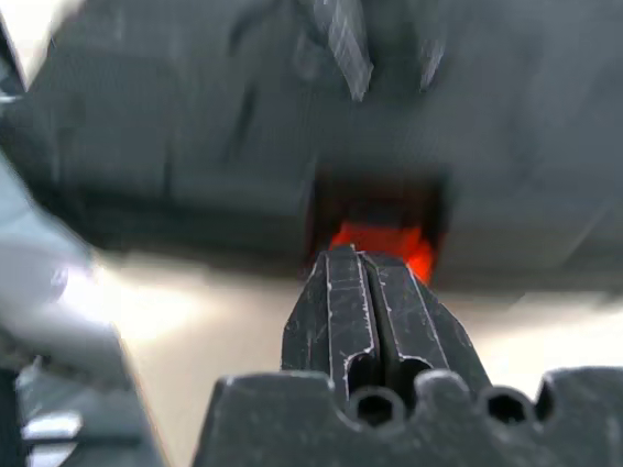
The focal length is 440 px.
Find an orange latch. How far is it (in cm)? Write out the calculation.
Pixel: (393, 242)
Opposite edges: (340, 225), (434, 259)
Span in the image = √((434 - 340)² + (259 - 225)²) = 100 px
Real span ≈ 3.0 cm
Depth = focal length × real span / span in the image = 440 × 3.0 / 100 = 13.2 cm
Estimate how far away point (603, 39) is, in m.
0.15
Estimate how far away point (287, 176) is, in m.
0.12
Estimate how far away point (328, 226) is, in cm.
12.9
